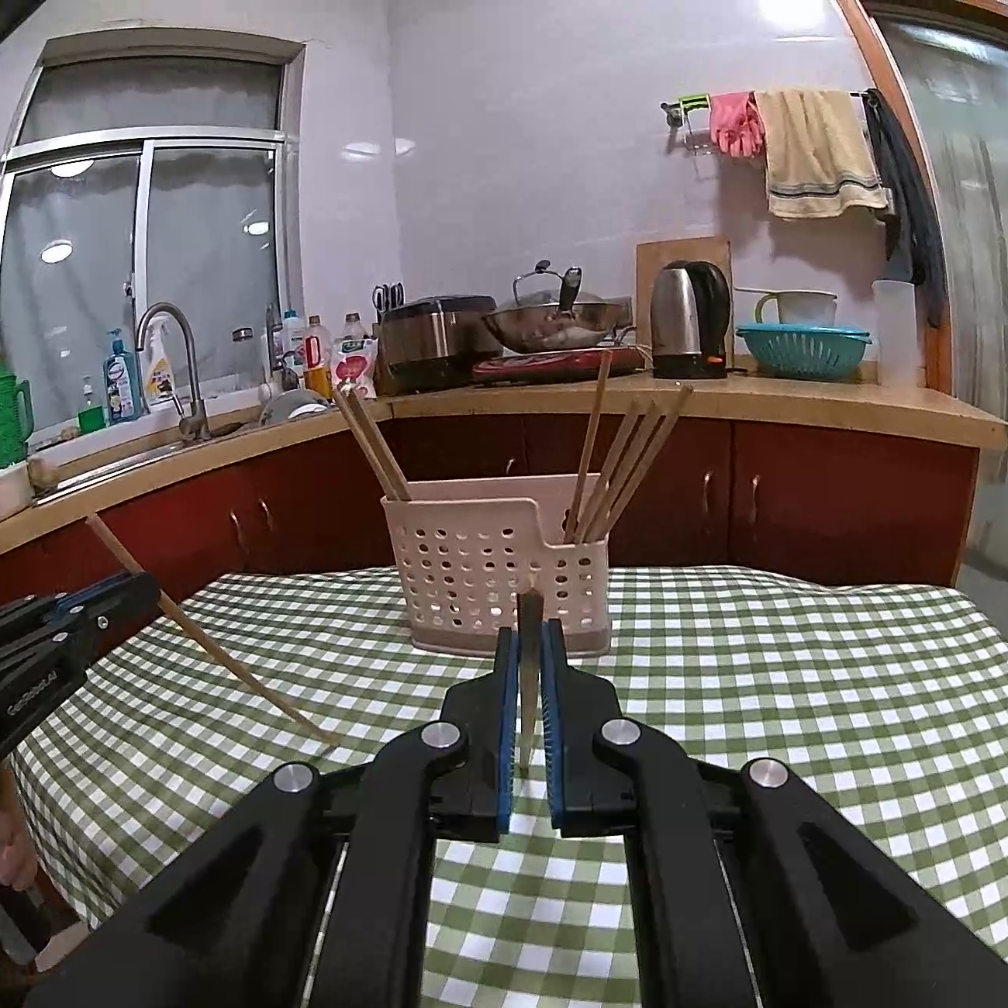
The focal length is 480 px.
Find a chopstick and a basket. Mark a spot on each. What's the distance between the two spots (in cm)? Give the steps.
Chopstick: pixel (319, 733), depth ≈ 32.0 cm
Basket: pixel (469, 543), depth ≈ 38.2 cm
Difference in the image plane ≈ 18.7 cm
Depth difference = 38.2 − 32.0 = 6.2 cm
Straight-line distance = √(difference in the image plane² + depth difference²) = √(18.7² + 6.2²) = 19.7 cm
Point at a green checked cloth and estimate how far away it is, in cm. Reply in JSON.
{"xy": [892, 698], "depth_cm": 27.7}
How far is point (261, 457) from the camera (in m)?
0.789
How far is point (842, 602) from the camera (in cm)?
41.2
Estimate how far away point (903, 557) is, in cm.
52.1
